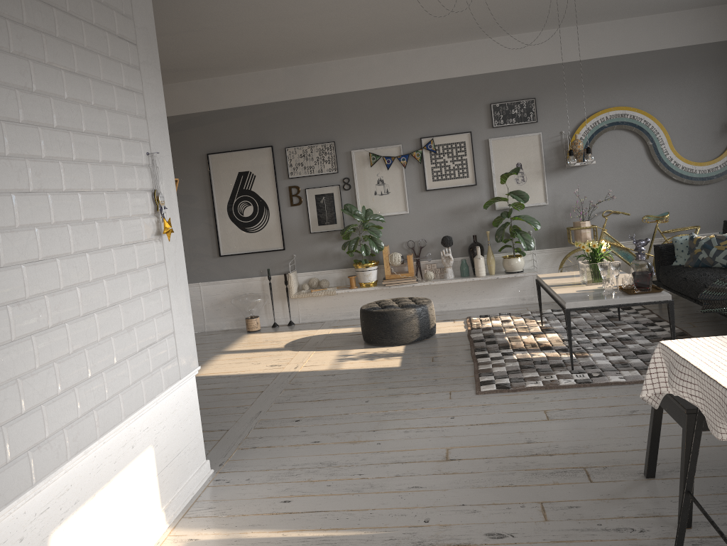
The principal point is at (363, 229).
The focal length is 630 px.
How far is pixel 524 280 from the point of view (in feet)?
23.4

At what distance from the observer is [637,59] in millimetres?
6808

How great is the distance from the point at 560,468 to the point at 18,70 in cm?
288

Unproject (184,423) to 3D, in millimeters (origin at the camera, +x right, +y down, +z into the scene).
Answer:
(-919, 990, 3220)

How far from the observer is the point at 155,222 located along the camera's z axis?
3077 millimetres

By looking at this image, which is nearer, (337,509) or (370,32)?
(337,509)

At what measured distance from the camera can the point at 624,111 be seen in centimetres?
682

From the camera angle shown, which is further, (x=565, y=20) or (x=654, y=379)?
(x=565, y=20)

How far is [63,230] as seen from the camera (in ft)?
7.69

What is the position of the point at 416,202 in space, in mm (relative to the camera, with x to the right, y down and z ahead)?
(608, -318, 7217)

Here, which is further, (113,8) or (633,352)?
(633,352)

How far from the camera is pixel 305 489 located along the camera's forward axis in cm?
312

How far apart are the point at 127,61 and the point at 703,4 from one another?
608 centimetres

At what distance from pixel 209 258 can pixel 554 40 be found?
15.4 feet

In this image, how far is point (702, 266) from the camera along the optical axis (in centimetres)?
578

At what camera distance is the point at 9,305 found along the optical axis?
203 cm

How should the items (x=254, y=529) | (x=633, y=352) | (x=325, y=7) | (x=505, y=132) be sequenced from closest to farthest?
(x=254, y=529), (x=633, y=352), (x=325, y=7), (x=505, y=132)

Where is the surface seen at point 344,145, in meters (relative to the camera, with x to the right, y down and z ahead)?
(-0.22, -0.98, 7.28)

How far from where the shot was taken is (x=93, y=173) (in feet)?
8.46

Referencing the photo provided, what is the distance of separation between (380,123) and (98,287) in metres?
5.06

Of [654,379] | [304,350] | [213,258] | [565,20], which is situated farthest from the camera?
[213,258]

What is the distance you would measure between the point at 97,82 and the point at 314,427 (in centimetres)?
242

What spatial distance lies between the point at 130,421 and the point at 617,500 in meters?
2.11
